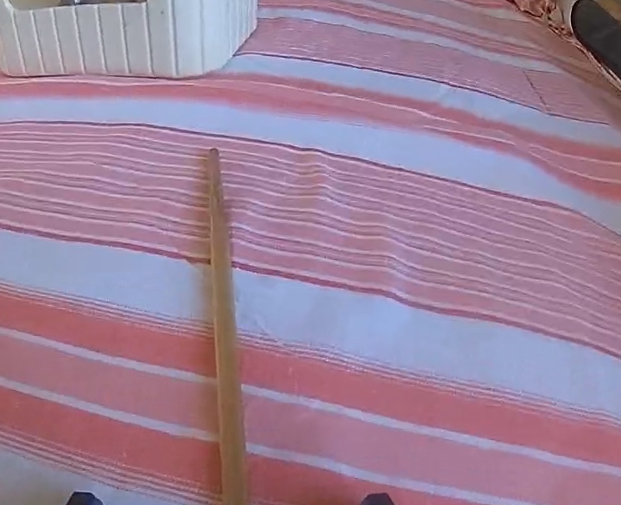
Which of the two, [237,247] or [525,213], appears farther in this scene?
[525,213]

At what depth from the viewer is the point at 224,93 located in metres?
0.264

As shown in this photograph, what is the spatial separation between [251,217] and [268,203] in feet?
0.034

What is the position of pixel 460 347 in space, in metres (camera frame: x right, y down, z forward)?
(0.049, 0.028, 0.158)

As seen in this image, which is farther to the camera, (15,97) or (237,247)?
(15,97)

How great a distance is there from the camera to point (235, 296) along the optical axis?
0.161 metres

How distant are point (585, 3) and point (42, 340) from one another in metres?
0.596

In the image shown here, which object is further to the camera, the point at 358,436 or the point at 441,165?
the point at 441,165

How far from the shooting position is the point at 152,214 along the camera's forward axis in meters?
0.186

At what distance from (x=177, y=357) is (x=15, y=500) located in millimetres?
62

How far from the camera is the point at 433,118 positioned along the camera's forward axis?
269mm

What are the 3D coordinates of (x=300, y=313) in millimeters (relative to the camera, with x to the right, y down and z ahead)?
(-3, 19, 160)

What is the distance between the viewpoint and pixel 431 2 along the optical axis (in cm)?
48.5

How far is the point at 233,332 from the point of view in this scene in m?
0.150

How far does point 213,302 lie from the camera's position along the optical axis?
0.518 feet

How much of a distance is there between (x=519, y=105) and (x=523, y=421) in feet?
0.750

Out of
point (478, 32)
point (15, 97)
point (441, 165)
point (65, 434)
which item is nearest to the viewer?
point (65, 434)

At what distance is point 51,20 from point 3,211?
0.483 ft

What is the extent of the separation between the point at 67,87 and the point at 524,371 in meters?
0.272

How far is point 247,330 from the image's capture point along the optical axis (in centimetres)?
15.2

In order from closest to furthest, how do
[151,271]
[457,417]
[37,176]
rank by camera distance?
[457,417]
[151,271]
[37,176]

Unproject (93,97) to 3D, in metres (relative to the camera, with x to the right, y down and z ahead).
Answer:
(-0.114, -0.091, 0.257)

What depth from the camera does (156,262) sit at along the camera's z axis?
0.169 m
